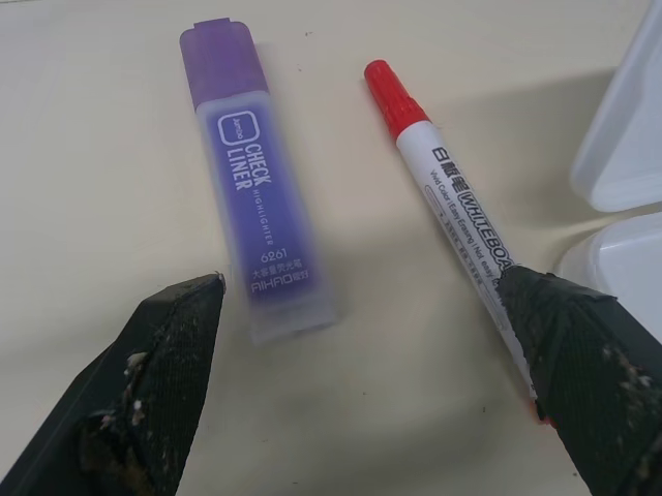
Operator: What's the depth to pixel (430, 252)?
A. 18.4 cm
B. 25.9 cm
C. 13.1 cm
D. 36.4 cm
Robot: C. 13.1 cm
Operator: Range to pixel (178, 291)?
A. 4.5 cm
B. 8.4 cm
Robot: B. 8.4 cm
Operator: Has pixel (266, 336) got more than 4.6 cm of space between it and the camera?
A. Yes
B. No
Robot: A. Yes
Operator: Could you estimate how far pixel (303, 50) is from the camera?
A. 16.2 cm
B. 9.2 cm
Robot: A. 16.2 cm
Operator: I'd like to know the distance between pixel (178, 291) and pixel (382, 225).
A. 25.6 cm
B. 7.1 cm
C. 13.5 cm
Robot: B. 7.1 cm
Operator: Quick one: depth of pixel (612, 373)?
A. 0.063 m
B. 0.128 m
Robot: A. 0.063 m
